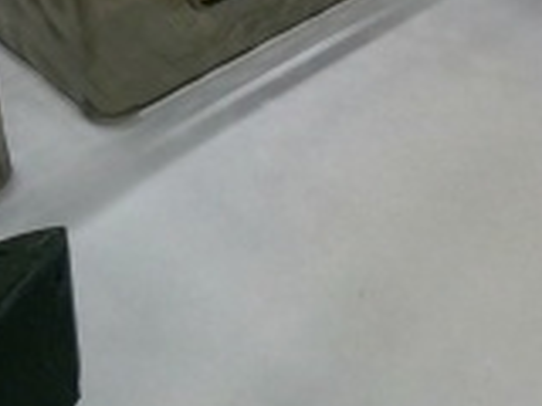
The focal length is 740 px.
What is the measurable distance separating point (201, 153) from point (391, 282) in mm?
73

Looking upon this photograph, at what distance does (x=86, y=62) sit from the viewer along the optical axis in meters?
0.222

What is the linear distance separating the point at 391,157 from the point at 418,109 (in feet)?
0.093

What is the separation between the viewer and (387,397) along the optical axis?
18.4 centimetres

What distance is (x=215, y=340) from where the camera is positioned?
19.0cm

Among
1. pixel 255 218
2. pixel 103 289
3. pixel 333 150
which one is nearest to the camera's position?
pixel 103 289

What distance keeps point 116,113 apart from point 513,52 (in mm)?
161

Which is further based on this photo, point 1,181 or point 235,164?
point 235,164

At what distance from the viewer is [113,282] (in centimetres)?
19.8

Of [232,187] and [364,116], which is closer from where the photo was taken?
[232,187]

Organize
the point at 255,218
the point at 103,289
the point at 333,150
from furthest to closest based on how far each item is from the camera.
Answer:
the point at 333,150 > the point at 255,218 > the point at 103,289

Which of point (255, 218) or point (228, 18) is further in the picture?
point (228, 18)

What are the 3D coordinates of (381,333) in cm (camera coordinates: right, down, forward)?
(3.0, 3.5, 19.7)

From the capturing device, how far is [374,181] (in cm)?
23.6

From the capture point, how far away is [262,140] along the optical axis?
0.797ft

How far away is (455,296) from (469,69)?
111mm

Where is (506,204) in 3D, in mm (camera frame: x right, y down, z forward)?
(76, 1, 236)

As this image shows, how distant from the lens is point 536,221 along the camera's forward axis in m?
0.232

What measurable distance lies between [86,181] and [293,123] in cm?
7.2

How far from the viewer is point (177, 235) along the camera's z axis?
0.695 feet

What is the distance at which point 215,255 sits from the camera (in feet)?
0.684

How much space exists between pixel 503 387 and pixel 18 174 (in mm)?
150

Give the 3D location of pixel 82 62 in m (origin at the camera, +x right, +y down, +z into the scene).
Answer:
(-0.056, -0.042, 0.223)
